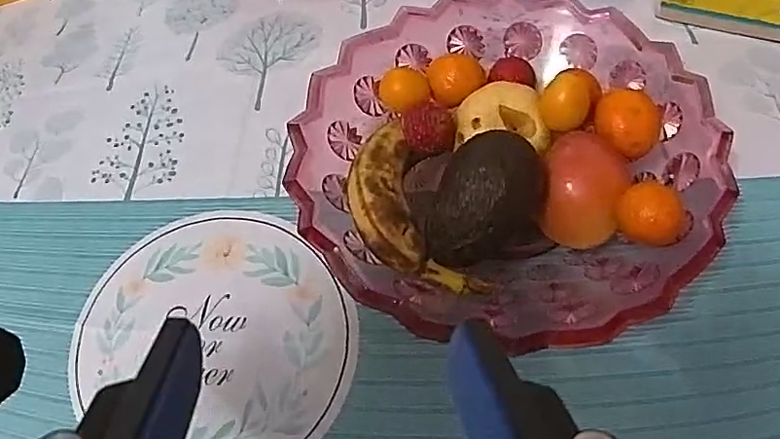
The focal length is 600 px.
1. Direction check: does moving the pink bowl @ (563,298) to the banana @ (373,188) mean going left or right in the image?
Left
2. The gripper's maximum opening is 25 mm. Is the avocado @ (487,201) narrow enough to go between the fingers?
No
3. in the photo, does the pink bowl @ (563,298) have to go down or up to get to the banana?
Up
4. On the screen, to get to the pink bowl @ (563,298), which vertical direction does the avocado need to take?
Down
